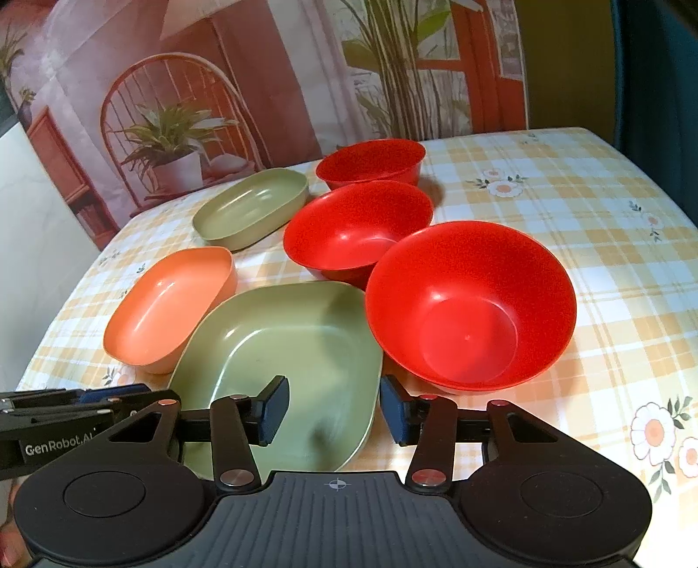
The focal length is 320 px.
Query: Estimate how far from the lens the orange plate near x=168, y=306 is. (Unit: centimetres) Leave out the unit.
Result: 31.5
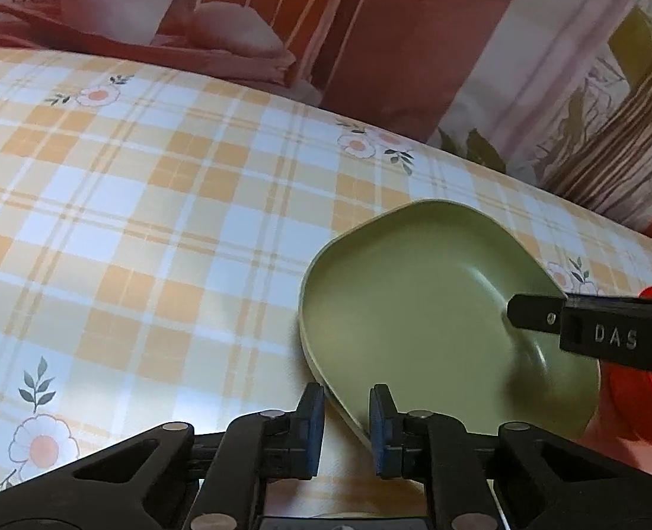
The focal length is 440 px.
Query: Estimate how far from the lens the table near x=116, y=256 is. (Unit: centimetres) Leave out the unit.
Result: 18.4
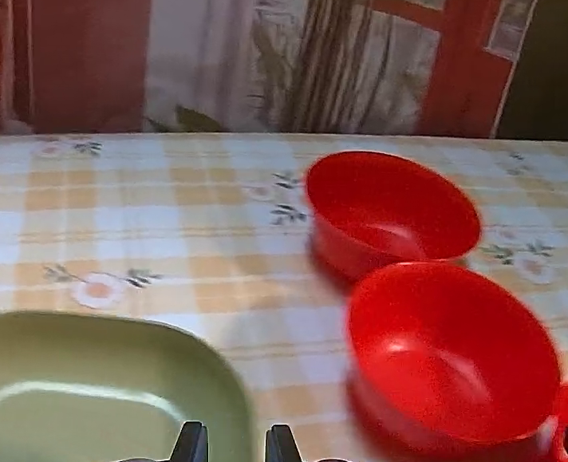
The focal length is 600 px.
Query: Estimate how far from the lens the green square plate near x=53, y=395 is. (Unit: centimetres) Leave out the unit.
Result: 22.9
